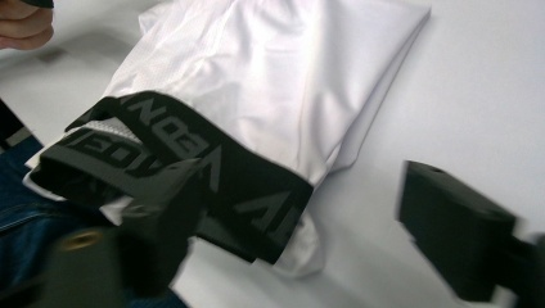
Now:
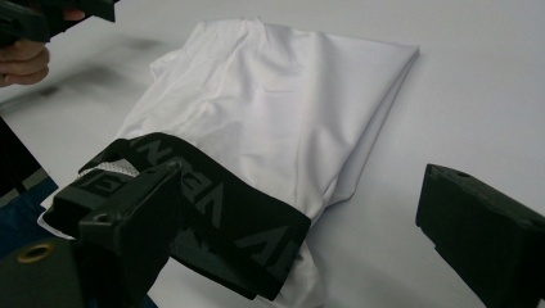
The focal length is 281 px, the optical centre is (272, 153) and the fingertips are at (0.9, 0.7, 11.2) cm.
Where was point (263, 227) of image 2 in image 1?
[264, 192]
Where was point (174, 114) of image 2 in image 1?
[166, 72]
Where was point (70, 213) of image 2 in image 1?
[57, 172]
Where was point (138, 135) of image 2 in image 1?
[128, 93]
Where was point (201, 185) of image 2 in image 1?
[197, 147]
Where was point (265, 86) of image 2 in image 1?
[265, 45]
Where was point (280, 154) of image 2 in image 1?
[282, 118]
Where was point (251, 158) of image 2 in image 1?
[250, 121]
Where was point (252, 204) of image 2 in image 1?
[252, 169]
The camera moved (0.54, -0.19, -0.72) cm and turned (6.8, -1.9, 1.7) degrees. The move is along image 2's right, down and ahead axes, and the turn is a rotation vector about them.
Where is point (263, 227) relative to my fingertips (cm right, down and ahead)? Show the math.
Match in image 1: (264, 192)
Lens distortion: small
Corrected for the turn = (264, 192) rotated by (-6.8, 1.9, -1.7) degrees = (275, 227)
Parallax in x = 275 - 263 = 12 px
Pixels from centre = 275 - 272 = 3 px
Depth = (focal length * move right - pixels from centre * move ahead) / parallax = (281 * 0.54 - 3 * (-0.72)) / 12 = (151.74 - (-2.16)) / 12 = 153.9 / 12 = 12.8 cm
Right of the camera = (x - centre x) * depth / focal length = (263 - 272) * 12.8 / 281 = -0.4 cm
Down from the camera = (y - centre y) * depth / focal length = (227 - 153) * 12.8 / 281 = 3.4 cm
From the fingertips = (right, down, depth) - fingertips = (-0.4, 3.4, 12.8) - (0.9, 0.7, 11.2) = (-1.3, 2.7, 1.6) cm
Between the fingers? no
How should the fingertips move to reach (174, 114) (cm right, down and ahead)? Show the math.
Match in image 1: (166, 72)
Lens distortion: small
Corrected for the turn = (166, 72) rotated by (-6.8, 1.9, -1.7) degrees = (177, 111)
Parallax in x = 177 - 174 = 3 px, too small to triangulate
Estimated depth ~ 20.7 cm
Right of the camera = (x - centre x) * depth / focal length = (174 - 272) * 20.7 / 281 = -7.2 cm
Down from the camera = (y - centre y) * depth / focal length = (114 - 153) * 20.7 / 281 = -2.9 cm
From the fingertips = (right, down, depth) - fingertips = (-7.2, -2.9, 20.7) - (0.9, 0.7, 11.2) = (-8.1, -3.6, 9.5) cm
Between the fingers? no
